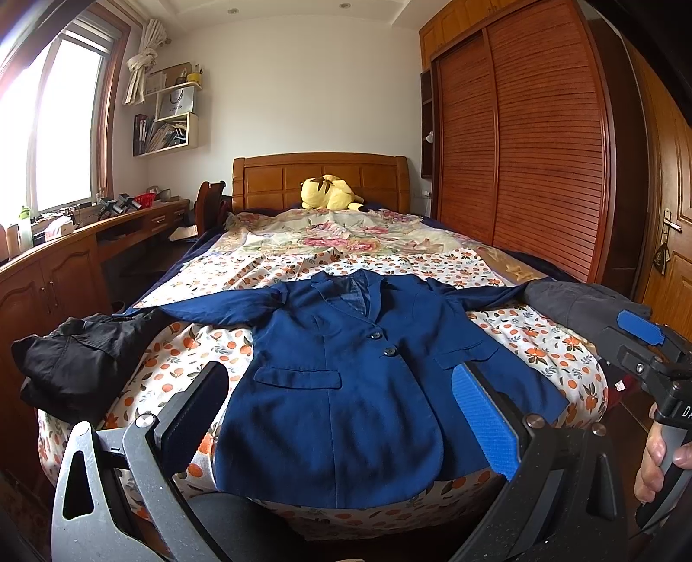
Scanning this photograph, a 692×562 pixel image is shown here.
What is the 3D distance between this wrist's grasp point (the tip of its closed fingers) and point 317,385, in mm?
258

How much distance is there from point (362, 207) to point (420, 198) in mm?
744

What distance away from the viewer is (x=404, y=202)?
209.1cm

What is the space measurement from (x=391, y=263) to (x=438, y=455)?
0.757 metres

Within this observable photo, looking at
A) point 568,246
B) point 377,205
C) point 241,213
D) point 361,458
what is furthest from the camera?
point 377,205

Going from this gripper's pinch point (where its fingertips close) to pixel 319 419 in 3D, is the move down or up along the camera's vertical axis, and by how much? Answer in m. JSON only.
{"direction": "down", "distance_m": 0.122}

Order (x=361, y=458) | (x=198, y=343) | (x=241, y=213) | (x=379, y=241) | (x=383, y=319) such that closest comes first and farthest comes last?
(x=361, y=458) → (x=198, y=343) → (x=383, y=319) → (x=379, y=241) → (x=241, y=213)

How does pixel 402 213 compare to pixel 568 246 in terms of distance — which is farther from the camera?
pixel 402 213

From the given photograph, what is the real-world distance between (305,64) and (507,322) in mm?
2334

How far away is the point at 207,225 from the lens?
1.363 meters

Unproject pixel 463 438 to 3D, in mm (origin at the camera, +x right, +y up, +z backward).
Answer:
(154, -184, -271)

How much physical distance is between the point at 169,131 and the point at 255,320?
2.018m

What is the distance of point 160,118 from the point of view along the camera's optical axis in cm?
141.9

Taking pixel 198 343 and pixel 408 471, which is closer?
pixel 408 471

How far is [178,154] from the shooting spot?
5.730ft

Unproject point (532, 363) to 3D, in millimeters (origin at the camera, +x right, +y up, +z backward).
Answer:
(352, -134, -383)

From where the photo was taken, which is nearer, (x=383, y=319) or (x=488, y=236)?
(x=383, y=319)

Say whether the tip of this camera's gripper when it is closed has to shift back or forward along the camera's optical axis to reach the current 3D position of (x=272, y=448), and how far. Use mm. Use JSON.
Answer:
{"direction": "forward", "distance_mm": 123}

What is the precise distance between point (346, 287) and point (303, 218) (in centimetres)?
108.8

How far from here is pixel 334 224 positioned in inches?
61.24

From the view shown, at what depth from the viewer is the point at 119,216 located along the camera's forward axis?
1069 millimetres

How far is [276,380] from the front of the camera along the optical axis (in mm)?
365

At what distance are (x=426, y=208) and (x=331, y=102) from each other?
48.26 inches

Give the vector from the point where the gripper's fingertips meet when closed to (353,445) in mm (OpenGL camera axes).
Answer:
(15, -144, -140)

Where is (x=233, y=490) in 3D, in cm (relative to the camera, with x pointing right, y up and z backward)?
(-11.1, -20.8, -20.4)

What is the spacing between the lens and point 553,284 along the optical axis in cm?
54.3

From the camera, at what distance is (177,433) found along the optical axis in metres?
0.068
